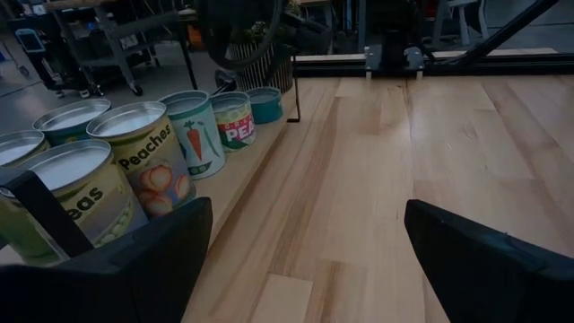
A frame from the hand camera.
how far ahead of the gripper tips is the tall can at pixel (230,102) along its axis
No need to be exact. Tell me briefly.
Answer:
Roughly 294 mm.
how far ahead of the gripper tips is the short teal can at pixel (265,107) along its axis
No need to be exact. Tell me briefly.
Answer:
Roughly 333 mm.
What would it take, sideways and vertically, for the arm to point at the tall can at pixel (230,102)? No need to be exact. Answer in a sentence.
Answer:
Move 89 mm left and 1 mm up to align with the tall can at pixel (230,102).
